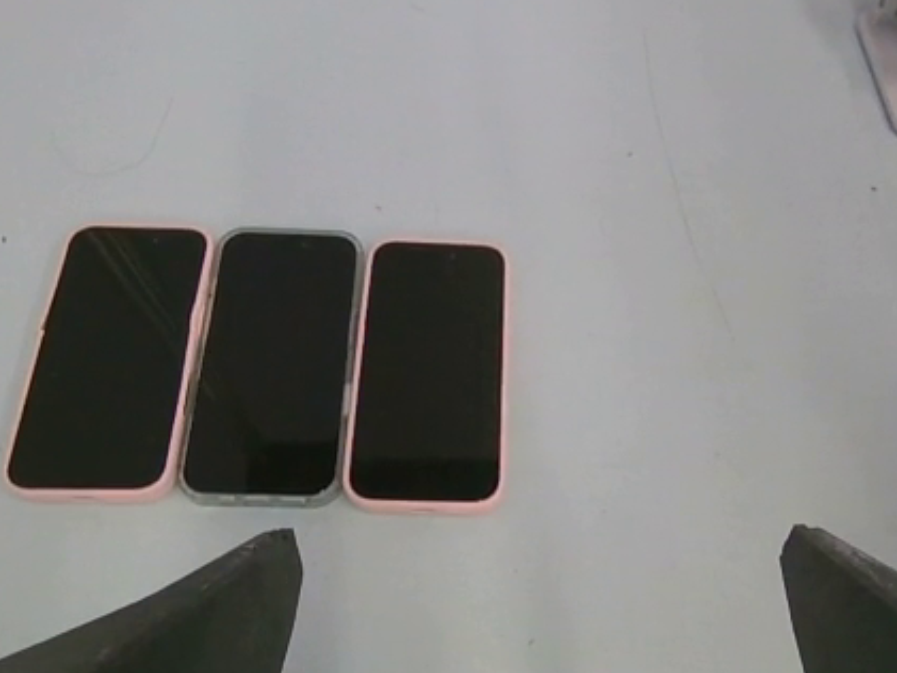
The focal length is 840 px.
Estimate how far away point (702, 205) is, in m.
0.484
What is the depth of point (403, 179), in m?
0.471
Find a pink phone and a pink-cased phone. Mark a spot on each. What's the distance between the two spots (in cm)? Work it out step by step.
Pink phone: pixel (101, 414), depth ≈ 38.5 cm
Pink-cased phone: pixel (162, 484), depth ≈ 37.4 cm
Difference across the image ≈ 4.7 cm
Depth difference = 38.5 - 37.4 = 1.1 cm
Total distance = sqrt(difference across the image^2 + depth difference^2) = sqrt(4.7^2 + 1.1^2) = 4.8 cm
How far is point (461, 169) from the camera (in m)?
0.478
